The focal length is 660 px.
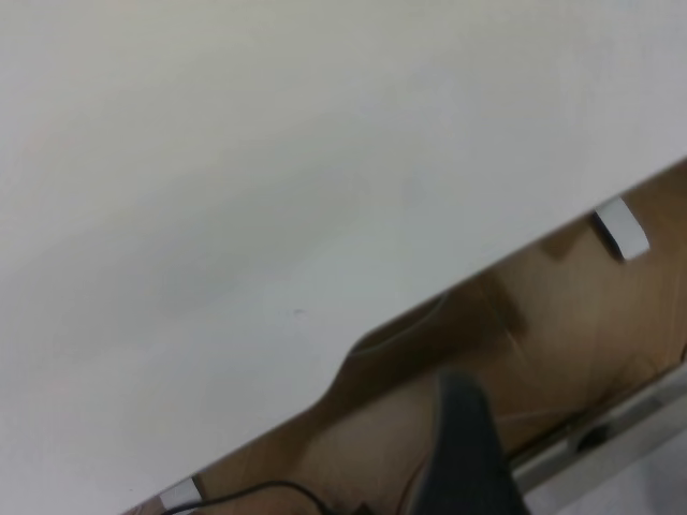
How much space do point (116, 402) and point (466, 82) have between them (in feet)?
1.102

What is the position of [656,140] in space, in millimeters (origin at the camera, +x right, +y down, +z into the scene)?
(227, -93, 493)

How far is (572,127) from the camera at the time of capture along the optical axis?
49.2 cm

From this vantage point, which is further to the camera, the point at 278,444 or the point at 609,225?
the point at 609,225

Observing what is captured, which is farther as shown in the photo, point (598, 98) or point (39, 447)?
point (598, 98)

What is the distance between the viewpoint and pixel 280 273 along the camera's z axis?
0.453 m

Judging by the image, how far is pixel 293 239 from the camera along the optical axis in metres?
0.459

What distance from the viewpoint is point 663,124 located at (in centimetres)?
49.7

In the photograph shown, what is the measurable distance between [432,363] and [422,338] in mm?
50

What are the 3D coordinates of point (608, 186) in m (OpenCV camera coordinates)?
(0.187, -0.058, 0.482)

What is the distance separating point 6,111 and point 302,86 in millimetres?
210

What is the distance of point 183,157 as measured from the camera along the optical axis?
0.470 meters

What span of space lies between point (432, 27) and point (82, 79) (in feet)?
0.860

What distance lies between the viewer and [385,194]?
47.1 cm

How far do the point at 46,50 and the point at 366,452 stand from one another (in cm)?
89.0

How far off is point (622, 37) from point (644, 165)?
107 mm

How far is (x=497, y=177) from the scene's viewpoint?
0.479 m

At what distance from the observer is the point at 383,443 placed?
1186mm

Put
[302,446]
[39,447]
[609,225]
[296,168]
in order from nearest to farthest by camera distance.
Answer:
[39,447] < [296,168] < [302,446] < [609,225]

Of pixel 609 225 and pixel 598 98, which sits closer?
pixel 598 98

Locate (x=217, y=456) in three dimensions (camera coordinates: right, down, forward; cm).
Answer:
(-8.5, 12.2, 42.1)

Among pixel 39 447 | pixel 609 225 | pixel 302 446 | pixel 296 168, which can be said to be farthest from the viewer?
pixel 609 225

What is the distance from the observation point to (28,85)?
477mm
